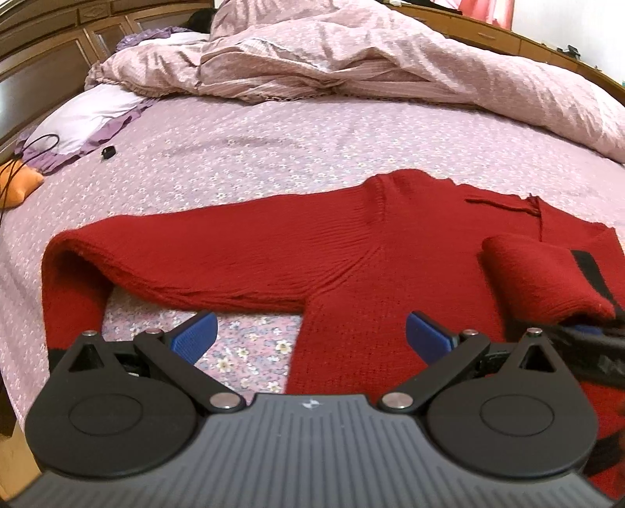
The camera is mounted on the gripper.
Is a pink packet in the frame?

no

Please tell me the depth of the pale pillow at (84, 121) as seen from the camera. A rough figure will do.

51 cm

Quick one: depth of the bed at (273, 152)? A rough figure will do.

41 cm

